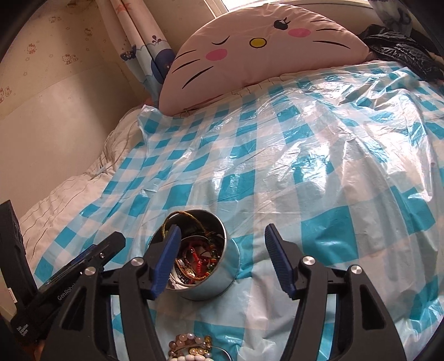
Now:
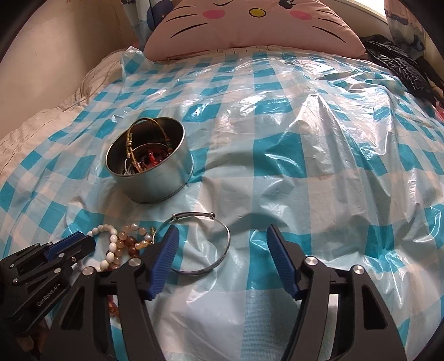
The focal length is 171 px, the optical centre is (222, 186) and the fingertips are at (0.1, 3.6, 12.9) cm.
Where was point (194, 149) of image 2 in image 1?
[237, 236]
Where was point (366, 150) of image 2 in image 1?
[413, 199]
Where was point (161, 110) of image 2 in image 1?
[192, 186]
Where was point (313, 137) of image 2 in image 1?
[362, 206]
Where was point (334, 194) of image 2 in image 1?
[385, 272]
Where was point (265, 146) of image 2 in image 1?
[314, 231]
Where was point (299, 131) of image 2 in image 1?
[346, 202]
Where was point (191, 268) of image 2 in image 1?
out of view
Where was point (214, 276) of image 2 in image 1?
out of view
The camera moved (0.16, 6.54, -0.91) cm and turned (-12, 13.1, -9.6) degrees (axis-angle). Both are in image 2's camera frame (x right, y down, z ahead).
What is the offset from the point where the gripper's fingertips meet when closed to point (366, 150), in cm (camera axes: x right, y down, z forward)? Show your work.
Match in image 1: (413, 199)
Lens distortion: too large to triangulate
Estimated depth ≈ 13.9 cm
Right of the camera ≈ 16.3 cm
Down from the camera ≈ -4.0 cm
From the fingertips = (right, down, depth) − fingertips = (16.3, -4.0, 13.9) − (0.1, 3.6, 12.9) = (16.2, -7.6, 1.0) cm
Between the fingers? no
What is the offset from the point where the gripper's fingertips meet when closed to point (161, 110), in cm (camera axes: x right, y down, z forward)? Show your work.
Match in image 1: (192, 186)
Lens distortion: too large to triangulate
Estimated depth ≈ 28.0 cm
Right of the camera ≈ -11.4 cm
Down from the camera ≈ -13.9 cm
From the fingertips = (right, down, depth) − fingertips = (-11.4, -13.9, 28.0) − (0.1, 3.6, 12.9) = (-11.5, -17.5, 15.1) cm
Between the fingers? no
